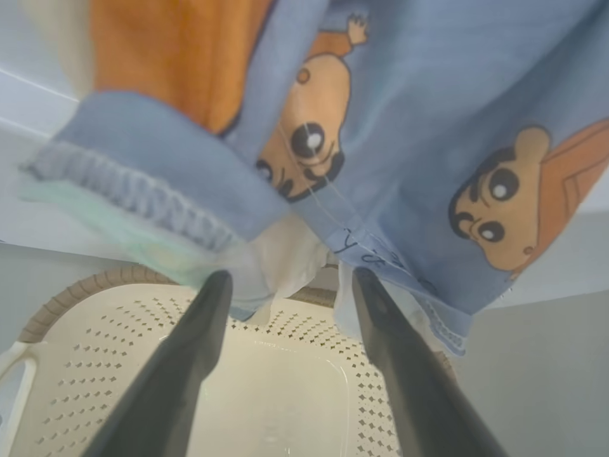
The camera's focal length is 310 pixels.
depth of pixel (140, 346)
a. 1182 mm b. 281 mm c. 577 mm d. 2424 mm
b.
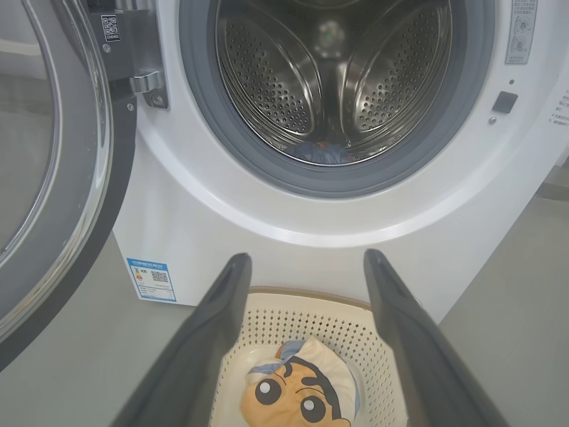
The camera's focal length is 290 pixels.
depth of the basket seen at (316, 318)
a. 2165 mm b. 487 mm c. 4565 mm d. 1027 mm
b.
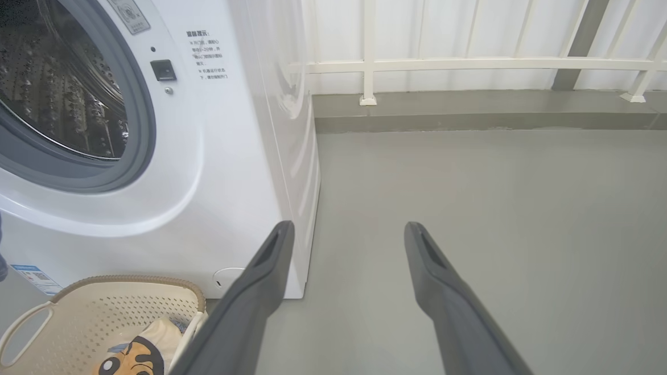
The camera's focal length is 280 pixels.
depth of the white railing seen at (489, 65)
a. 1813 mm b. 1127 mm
b.
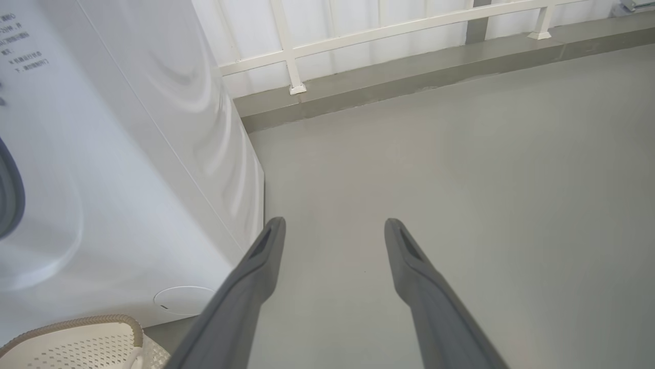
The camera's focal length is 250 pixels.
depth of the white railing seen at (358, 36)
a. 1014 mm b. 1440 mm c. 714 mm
a.
